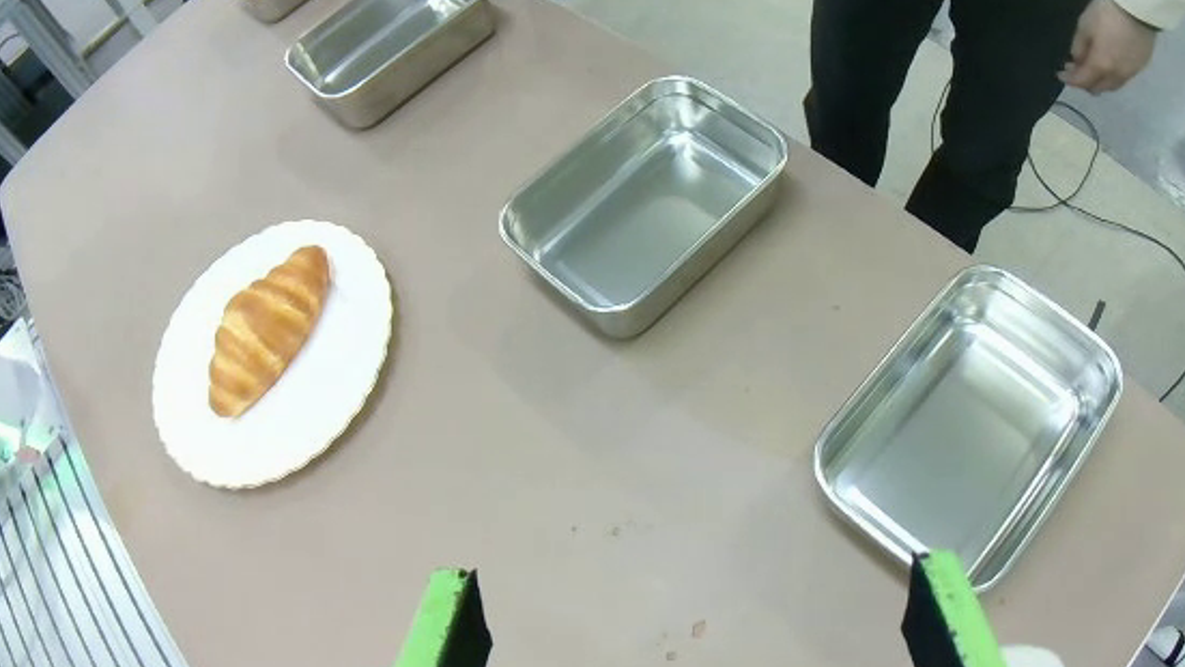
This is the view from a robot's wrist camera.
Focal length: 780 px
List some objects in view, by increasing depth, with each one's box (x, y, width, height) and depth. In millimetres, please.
1. metal tray: [815, 267, 308, 323], 470 mm
2. croissant: [209, 245, 120, 172], 519 mm
3. white plate: [153, 222, 238, 266], 534 mm
4. metal tray: [499, 77, 288, 261], 567 mm

